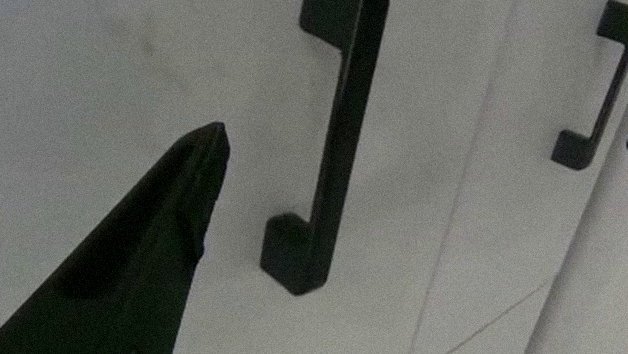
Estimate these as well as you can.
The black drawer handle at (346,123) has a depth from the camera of 15.2 cm.
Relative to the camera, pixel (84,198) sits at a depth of 13.0 cm.
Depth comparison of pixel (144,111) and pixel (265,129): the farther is pixel (265,129).
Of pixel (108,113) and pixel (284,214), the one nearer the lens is pixel (108,113).
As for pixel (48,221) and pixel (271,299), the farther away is pixel (271,299).
